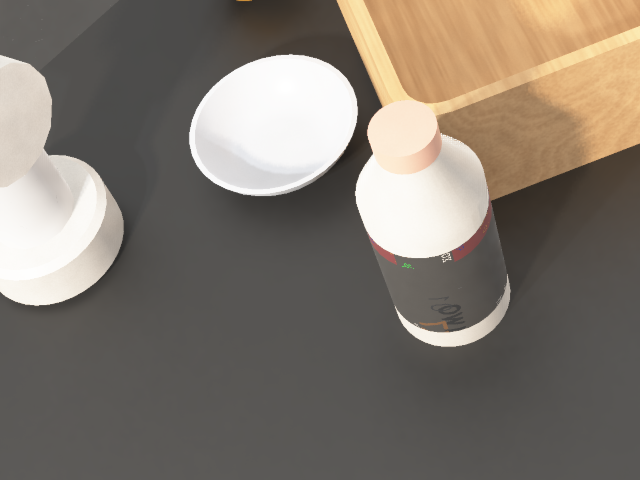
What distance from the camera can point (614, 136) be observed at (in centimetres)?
69.4

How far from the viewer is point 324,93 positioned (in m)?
0.76

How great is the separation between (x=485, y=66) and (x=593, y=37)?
6.2cm

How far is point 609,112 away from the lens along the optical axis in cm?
67.7

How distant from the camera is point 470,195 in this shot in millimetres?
586

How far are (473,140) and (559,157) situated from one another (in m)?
0.06

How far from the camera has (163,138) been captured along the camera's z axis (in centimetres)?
78.5

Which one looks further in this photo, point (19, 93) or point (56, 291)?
point (56, 291)

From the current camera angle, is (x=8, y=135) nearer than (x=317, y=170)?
Yes

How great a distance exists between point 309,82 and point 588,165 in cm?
16.6

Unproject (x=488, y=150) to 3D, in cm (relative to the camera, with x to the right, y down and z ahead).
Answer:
(8.5, -4.5, 67.3)

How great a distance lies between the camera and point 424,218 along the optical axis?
581mm

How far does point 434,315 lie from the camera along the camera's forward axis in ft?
2.10

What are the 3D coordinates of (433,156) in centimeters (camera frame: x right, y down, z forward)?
(4.8, -3.5, 56.7)

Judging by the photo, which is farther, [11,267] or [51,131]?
[51,131]

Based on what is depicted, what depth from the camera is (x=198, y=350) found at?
70.0 cm

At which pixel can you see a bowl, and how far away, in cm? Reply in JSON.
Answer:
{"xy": [274, 125], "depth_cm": 76.5}

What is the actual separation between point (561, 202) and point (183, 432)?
0.23 meters
